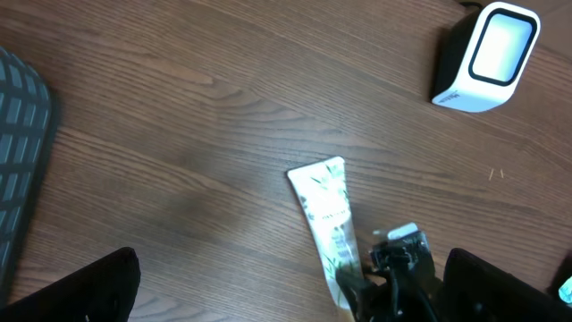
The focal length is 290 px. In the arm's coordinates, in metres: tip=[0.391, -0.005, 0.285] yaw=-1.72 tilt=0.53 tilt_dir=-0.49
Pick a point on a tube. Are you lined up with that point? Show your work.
Tube: at (318, 179)
Where the gripper would land: (242, 195)
Error right in the picture ≈ 0.099 m
Error up in the picture ≈ 0.023 m
Picture right, in the arm's axes = (cos(yaw), sin(yaw)) = (cos(-1.72), sin(-1.72)) = (-0.149, -0.989)
Picture up, in the arm's axes = (-sin(yaw), cos(yaw)) = (0.989, -0.149)
Move = error right × picture right + error up × picture up = 0.099 × (-0.149, -0.989) + 0.023 × (0.989, -0.149) = (0.008, -0.101) m
Target = tip + move = (0.391, -0.005) + (0.008, -0.101) = (0.399, -0.106) m
Length of the move = √(0.008² + (-0.101)²) = 0.101 m
Lined up (within 0.02 m)? 0.101 ≥ 0.02, so no
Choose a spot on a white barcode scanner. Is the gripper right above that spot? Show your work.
White barcode scanner: at (492, 40)
Where the gripper would land: (242, 195)
Error right in the picture ≈ 0.300 m
Error up in the picture ≈ 0.199 m
Picture right, in the arm's axes = (cos(yaw), sin(yaw)) = (cos(-1.72), sin(-1.72)) = (-0.149, -0.989)
Picture up, in the arm's axes = (-sin(yaw), cos(yaw)) = (0.989, -0.149)
Move = error right × picture right + error up × picture up = 0.300 × (-0.149, -0.989) + 0.199 × (0.989, -0.149) = (0.152, -0.326) m
Target = tip + move = (0.391, -0.005) + (0.152, -0.326) = (0.543, -0.331) m
Length of the move = √(0.152² + (-0.326)²) = 0.360 m
Lined up (within 0.02 m)? 0.360 ≥ 0.02, so no
